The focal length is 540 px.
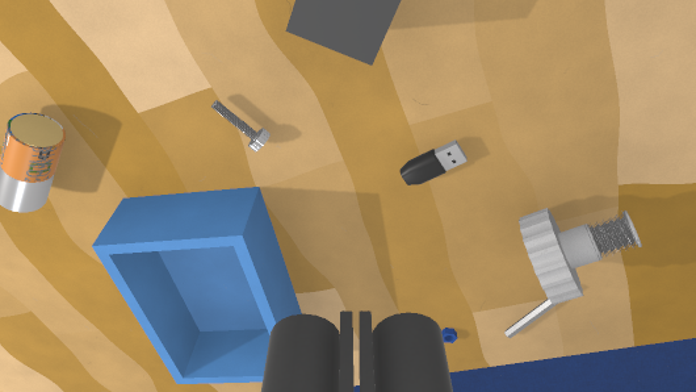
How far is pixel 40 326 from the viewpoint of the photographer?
1.321 ft

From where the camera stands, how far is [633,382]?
1.796 m

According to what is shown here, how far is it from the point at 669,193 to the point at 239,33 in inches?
9.10

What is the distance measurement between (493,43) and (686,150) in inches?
4.48

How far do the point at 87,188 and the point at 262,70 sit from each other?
0.441ft

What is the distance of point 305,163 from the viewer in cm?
29.0

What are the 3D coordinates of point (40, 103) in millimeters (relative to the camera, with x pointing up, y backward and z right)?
(48, -281, -157)

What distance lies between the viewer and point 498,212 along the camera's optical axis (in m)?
0.300

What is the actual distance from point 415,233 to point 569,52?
0.418 feet

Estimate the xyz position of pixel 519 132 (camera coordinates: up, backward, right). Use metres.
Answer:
(0.031, -0.267, 0.084)

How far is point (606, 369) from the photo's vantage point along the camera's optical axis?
176.9 cm

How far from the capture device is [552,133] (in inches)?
10.48

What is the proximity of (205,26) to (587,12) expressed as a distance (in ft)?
0.548

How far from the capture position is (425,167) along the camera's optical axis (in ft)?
0.898

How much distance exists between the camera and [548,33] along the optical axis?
0.774 feet

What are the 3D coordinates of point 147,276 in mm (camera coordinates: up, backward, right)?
(-48, -324, -119)

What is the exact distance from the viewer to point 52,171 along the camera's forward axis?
288mm
